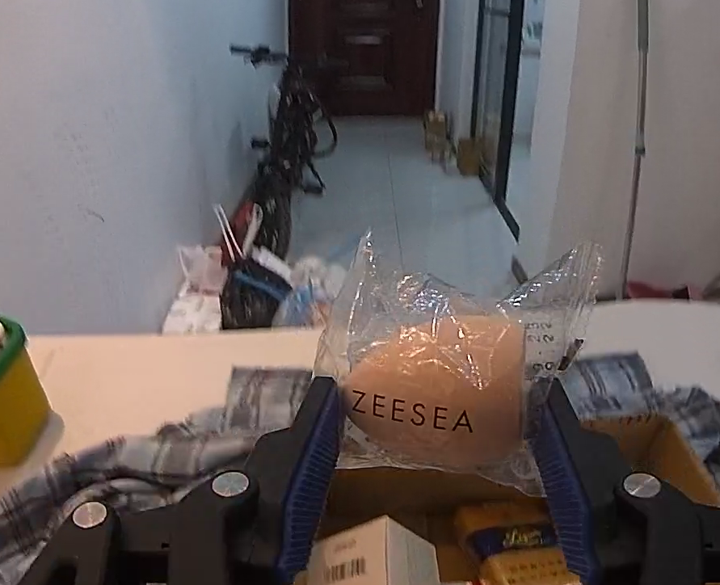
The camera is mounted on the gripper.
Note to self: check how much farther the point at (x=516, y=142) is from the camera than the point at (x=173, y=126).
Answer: 0.93 m
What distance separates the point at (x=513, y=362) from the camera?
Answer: 0.11 m
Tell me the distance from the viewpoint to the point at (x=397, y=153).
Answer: 3.25 m
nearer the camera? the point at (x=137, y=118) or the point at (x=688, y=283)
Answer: the point at (x=137, y=118)
